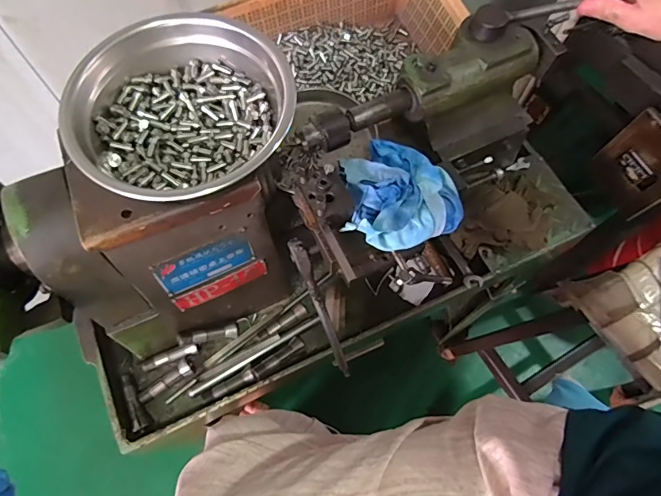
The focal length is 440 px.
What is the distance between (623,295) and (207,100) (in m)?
0.600

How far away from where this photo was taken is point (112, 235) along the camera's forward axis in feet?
1.127

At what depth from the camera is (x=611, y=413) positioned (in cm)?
40.4

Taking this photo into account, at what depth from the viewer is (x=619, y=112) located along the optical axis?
85.6 cm

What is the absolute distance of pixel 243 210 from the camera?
0.417 m

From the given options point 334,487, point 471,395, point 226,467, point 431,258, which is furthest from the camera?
point 471,395

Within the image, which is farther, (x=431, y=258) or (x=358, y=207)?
(x=431, y=258)

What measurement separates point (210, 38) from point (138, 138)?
0.105m

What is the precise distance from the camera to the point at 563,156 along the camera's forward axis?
0.998m

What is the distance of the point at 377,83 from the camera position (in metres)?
0.707

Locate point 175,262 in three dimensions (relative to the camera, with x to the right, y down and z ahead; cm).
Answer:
(-15.3, 1.4, 42.4)

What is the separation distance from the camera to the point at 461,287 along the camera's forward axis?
601 mm

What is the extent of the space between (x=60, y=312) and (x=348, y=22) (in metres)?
0.627

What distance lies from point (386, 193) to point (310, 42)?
0.399 metres

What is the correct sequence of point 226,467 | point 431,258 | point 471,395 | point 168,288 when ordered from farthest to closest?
point 471,395, point 431,258, point 168,288, point 226,467

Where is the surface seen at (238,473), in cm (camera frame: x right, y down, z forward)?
(-8.2, 20.0, 38.3)

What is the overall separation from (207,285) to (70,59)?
505 mm

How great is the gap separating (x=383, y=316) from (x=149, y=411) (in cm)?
33.6

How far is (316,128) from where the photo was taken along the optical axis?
43.8cm

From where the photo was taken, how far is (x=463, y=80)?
46.5 centimetres

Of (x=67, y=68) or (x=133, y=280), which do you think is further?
(x=67, y=68)

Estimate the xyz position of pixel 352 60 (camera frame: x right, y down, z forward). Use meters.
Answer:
(0.033, -0.300, 0.702)

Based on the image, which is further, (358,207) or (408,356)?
(408,356)
